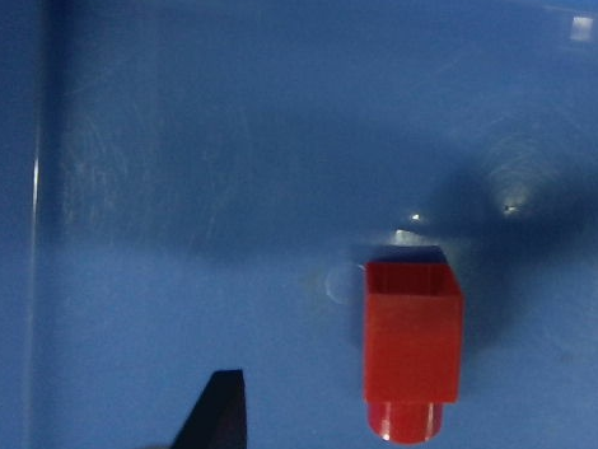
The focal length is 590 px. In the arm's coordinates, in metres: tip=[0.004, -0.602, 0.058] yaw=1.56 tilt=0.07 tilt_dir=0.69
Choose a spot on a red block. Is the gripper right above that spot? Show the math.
Red block: at (414, 302)
Where the gripper would land: (416, 327)
Error right in the image ≈ -0.001 m
Error up in the image ≈ 0.009 m
Image right, in the arm's axes = (cos(yaw), sin(yaw)) = (cos(1.56), sin(1.56)) = (0.011, 1.000)
Image up, in the arm's axes = (-sin(yaw), cos(yaw)) = (-1.000, 0.011)
Move = error right · image right + error up · image up = -0.001 · (0.011, 1.000) + 0.009 · (-1.000, 0.011) = (-0.009, -0.001) m
New position = tip + move = (0.004, -0.602) + (-0.009, -0.001) = (-0.005, -0.603) m
Distance to move = √((-0.009)² + (-0.001)²) = 0.009 m
Lined up (within 0.02 m)? 0.009 < 0.02, so yes
